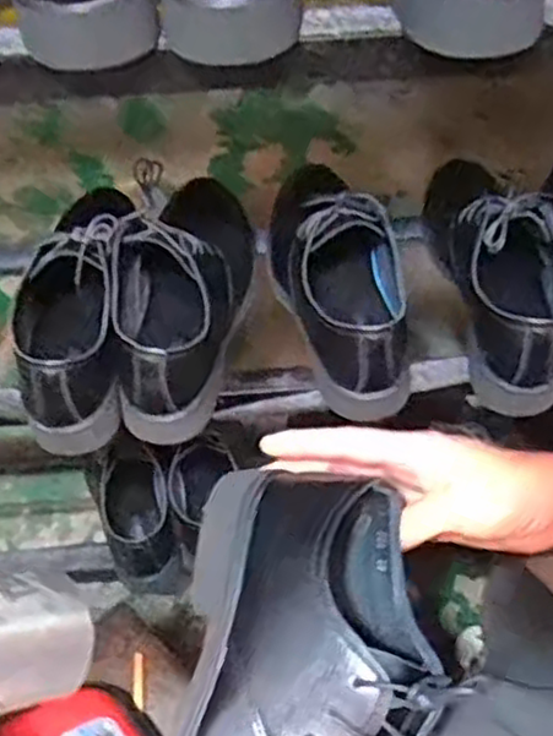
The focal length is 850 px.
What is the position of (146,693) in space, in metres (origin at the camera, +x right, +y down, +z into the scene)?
(-0.105, 0.263, 0.666)

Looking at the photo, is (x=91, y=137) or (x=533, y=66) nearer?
(x=533, y=66)

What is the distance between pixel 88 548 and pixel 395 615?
588 mm

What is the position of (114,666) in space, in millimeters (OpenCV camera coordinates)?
(-133, 244, 676)

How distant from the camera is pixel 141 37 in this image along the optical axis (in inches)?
18.78

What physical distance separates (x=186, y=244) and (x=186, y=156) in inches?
38.17

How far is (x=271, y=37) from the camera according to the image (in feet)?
1.543

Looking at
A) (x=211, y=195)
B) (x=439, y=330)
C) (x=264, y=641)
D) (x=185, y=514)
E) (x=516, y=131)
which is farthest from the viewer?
(x=516, y=131)

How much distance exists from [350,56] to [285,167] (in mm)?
1088

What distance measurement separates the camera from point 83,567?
3.032ft

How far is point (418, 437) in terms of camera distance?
437mm

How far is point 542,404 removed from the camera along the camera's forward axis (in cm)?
68.0

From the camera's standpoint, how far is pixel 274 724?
36.7 centimetres

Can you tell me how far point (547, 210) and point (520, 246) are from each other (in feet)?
0.265

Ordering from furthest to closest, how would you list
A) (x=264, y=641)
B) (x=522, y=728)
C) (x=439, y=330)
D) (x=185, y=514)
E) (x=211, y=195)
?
(x=439, y=330) → (x=185, y=514) → (x=211, y=195) → (x=522, y=728) → (x=264, y=641)

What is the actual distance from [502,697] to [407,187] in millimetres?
1283

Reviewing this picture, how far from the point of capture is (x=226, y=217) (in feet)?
2.554

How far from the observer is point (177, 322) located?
0.740 metres

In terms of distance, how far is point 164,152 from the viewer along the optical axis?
1607mm

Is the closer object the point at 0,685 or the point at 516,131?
the point at 0,685

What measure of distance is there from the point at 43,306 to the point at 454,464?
0.425m

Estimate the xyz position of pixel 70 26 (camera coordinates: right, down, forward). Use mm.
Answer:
(-107, -175, 472)

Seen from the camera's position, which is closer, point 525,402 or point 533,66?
point 533,66
